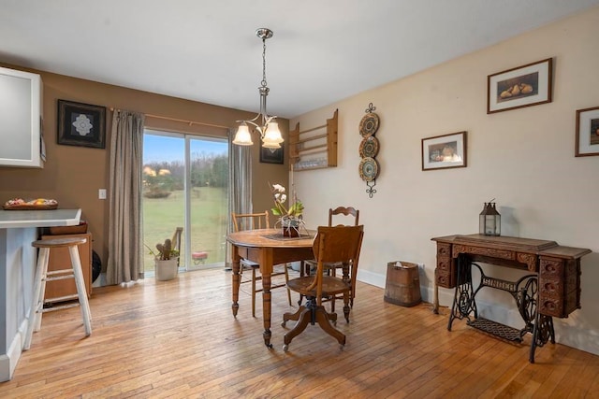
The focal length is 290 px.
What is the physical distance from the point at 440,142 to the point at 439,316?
1.68 metres

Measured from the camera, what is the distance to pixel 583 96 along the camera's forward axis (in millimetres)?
2117

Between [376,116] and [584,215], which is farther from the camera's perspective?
[376,116]

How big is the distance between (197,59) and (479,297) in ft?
11.4

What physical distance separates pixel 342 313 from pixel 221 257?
7.70 ft

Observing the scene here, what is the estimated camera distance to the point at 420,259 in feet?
10.3

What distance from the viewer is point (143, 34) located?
7.97 feet

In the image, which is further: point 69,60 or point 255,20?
point 69,60

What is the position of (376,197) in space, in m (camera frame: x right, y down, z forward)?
(0.95, -0.02, 3.62)

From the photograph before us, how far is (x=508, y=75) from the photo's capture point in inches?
97.3

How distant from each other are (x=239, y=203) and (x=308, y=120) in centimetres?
170

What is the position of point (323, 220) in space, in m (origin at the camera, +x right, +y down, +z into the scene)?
(0.36, 0.32, 4.44)

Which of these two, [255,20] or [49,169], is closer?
[255,20]

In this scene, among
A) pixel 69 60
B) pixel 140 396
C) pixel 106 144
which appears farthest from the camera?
pixel 106 144

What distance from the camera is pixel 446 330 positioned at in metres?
2.44

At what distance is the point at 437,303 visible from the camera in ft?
9.12

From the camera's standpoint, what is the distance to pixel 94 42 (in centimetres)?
257

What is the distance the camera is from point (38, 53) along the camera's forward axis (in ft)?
9.14

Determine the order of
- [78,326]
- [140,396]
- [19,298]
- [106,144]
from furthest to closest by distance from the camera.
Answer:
[106,144] → [78,326] → [19,298] → [140,396]

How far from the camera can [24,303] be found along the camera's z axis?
2.25 meters

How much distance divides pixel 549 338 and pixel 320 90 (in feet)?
10.8

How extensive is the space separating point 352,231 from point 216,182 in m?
2.94

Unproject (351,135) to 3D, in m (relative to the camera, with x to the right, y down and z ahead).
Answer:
(0.69, -0.85, 3.93)
